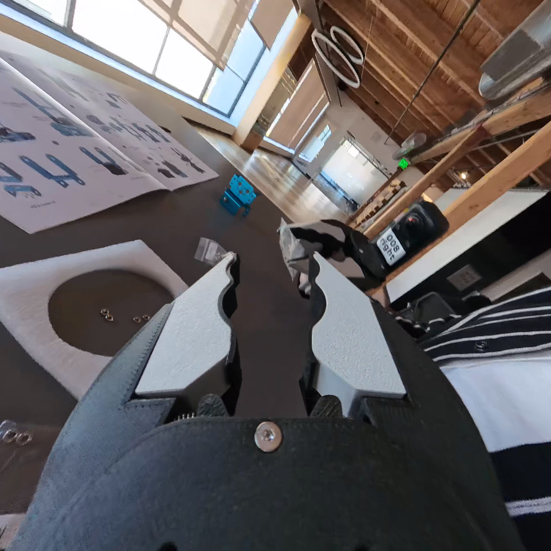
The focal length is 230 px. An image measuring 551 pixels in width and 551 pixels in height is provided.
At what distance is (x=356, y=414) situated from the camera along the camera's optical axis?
64 millimetres

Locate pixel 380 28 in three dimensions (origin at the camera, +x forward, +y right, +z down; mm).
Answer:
(4174, 1899, -4458)

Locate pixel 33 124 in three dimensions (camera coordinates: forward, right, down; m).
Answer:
(0.258, -0.270, -0.168)

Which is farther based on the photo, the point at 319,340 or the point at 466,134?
the point at 466,134

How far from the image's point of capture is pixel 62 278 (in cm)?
17.1

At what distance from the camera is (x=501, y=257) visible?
13.125ft

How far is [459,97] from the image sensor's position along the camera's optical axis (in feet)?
13.592

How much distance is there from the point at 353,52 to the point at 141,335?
5365 mm

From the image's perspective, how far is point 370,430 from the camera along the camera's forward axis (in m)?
0.051

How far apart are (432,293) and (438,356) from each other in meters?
2.704

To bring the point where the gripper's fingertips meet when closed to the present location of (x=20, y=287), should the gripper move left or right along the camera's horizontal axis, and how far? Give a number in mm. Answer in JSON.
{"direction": "left", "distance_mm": 163}

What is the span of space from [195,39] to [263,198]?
4.901 meters

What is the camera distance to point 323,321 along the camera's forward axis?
8.4 centimetres

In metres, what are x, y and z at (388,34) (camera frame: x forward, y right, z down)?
(4.159, 2.037, -4.339)

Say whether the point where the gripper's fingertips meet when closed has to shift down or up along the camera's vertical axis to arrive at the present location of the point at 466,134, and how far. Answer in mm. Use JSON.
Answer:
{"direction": "up", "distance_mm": 2415}

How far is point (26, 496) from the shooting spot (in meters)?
0.107

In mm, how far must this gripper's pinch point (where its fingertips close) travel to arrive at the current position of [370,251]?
196

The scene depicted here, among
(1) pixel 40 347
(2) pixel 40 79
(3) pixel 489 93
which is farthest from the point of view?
(3) pixel 489 93

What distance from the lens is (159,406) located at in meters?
0.060

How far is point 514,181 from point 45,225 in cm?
278.7

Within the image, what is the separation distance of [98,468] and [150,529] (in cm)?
1.9

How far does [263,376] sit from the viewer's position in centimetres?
23.8

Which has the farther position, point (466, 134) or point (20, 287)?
point (466, 134)

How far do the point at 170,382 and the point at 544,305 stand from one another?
16.16 inches

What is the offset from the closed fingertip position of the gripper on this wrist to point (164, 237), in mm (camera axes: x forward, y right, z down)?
(130, -136, -32)

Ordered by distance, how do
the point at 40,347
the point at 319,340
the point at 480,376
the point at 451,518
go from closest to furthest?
the point at 451,518
the point at 319,340
the point at 40,347
the point at 480,376

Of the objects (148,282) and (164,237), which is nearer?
(148,282)
